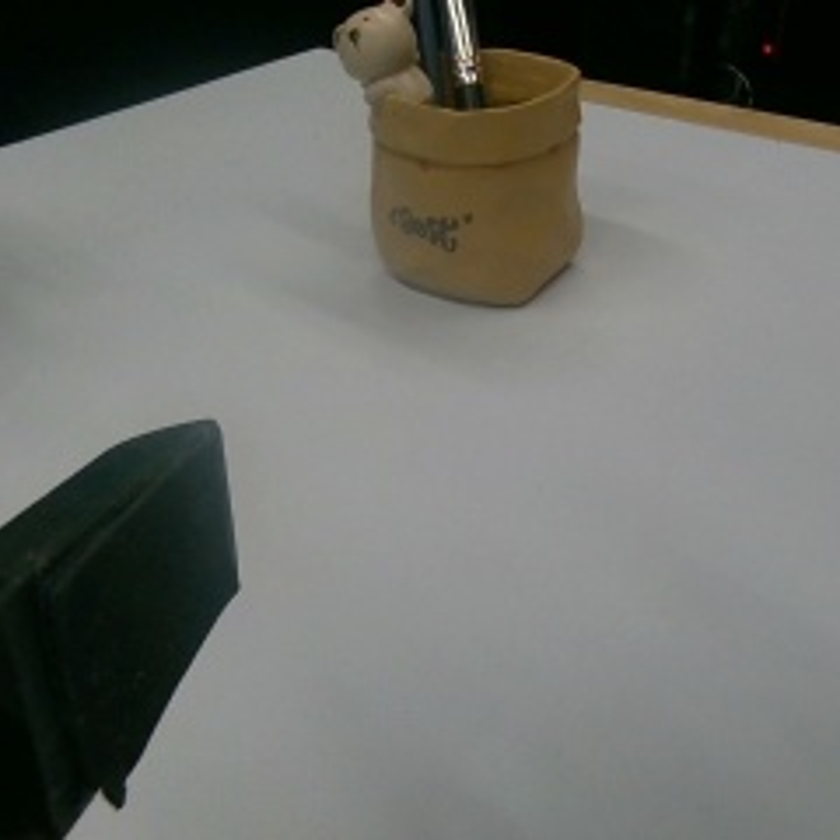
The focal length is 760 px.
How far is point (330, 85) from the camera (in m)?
0.534
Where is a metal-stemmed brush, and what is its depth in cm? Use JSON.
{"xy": [449, 43], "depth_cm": 26.9}
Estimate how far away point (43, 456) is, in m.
0.243
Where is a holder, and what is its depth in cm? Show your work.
Location: (474, 173)
Edge pixels: (376, 176), (575, 176)
Size in the image = 575 − 376 = 199 px
Actual size ≈ 7.5 cm
Distance from the camera = focal length × actual size ÷ size in the image = 760 × 7.5 ÷ 199 = 28.6 cm
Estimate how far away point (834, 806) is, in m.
0.149
